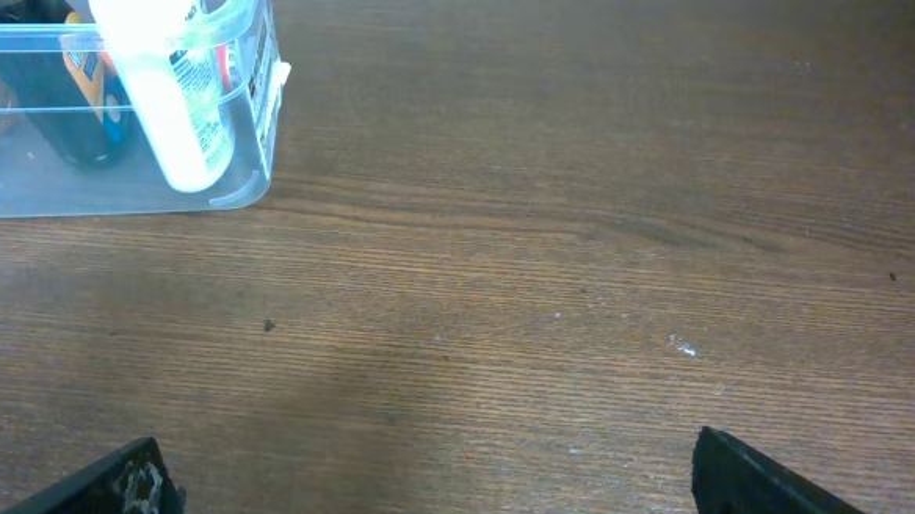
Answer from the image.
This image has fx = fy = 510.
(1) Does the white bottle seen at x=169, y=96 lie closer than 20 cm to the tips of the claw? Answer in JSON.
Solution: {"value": true}
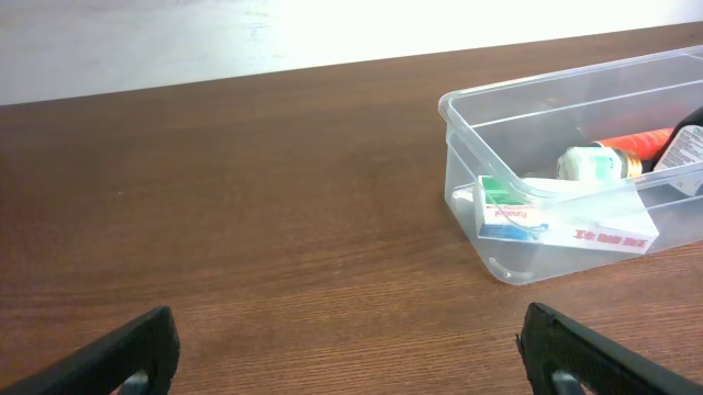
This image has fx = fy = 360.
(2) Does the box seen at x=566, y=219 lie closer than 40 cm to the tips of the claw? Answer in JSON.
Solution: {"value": true}
